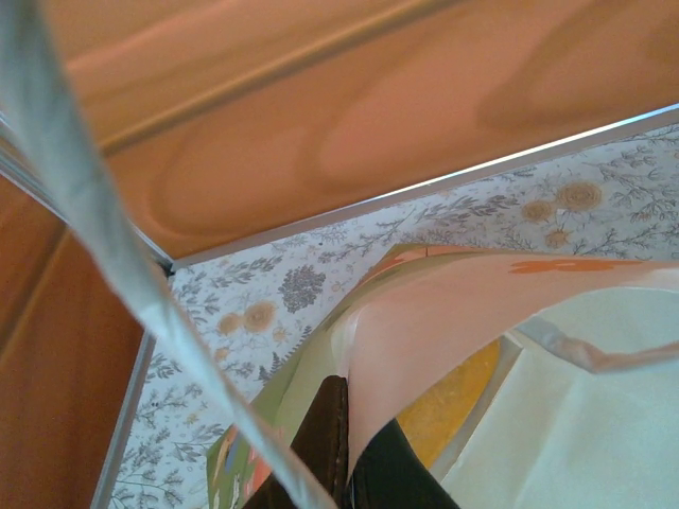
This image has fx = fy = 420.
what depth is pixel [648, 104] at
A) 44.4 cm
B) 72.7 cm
A
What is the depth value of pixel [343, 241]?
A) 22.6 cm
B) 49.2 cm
B
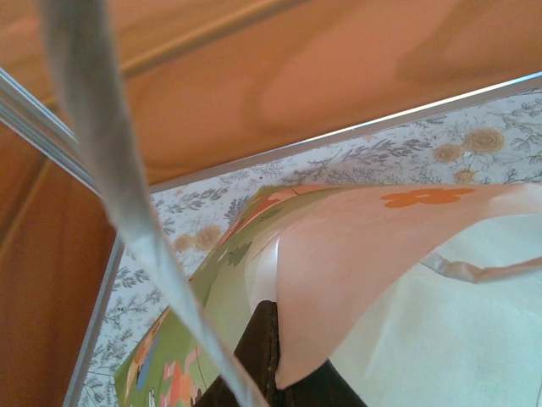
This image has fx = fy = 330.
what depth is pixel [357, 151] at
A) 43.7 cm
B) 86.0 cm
A
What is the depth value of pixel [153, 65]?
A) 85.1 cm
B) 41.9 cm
B
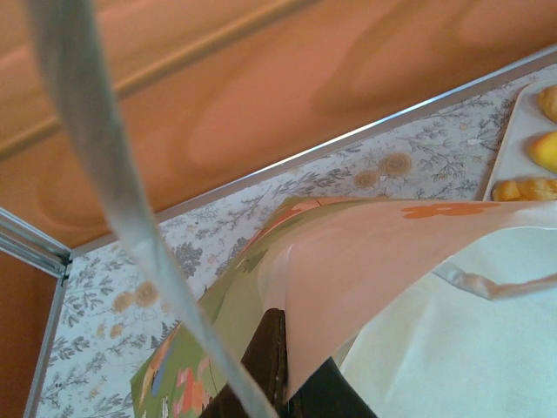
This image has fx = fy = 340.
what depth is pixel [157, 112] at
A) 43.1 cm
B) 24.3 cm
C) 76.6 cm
A
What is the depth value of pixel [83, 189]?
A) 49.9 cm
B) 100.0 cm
A
